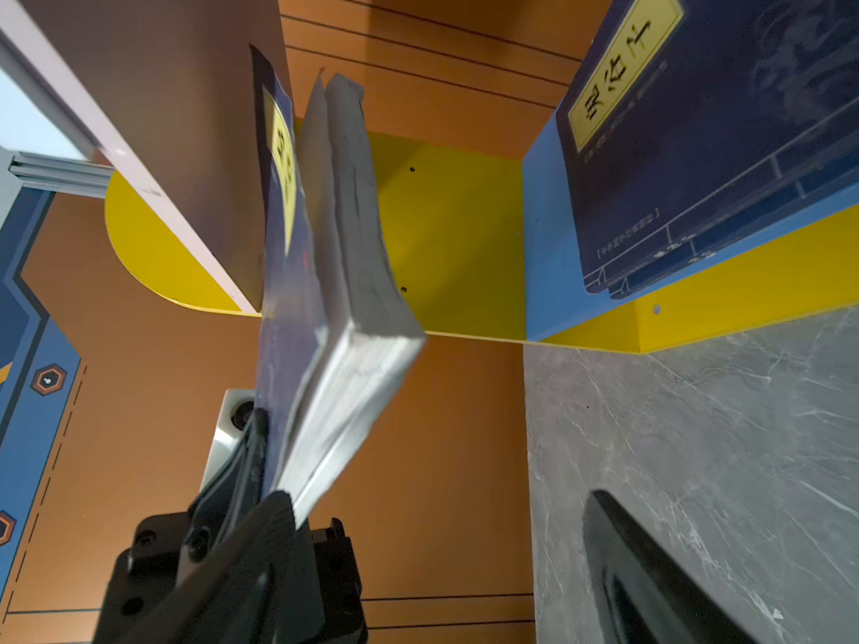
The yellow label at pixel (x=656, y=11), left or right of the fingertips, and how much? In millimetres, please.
107 millimetres right

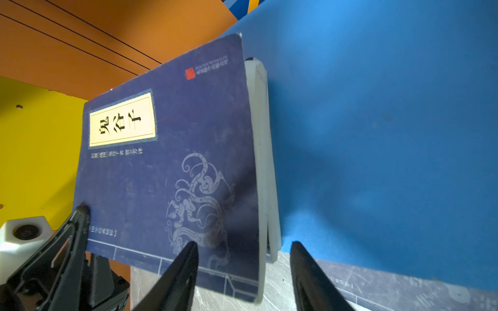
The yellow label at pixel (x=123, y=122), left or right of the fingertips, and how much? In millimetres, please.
99 millimetres left

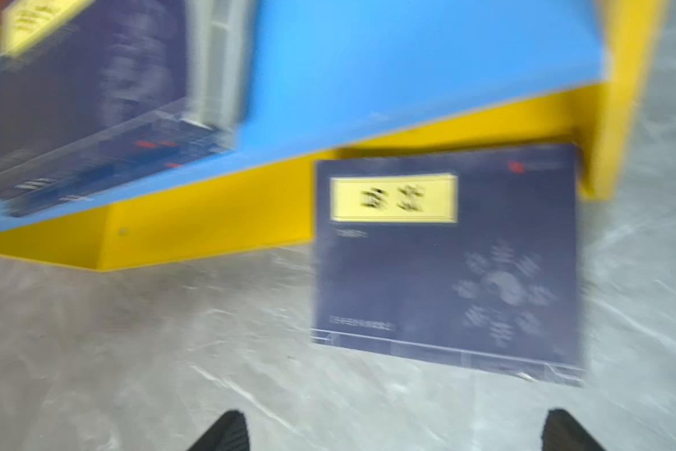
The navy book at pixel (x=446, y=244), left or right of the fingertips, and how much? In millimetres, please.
38 millimetres right

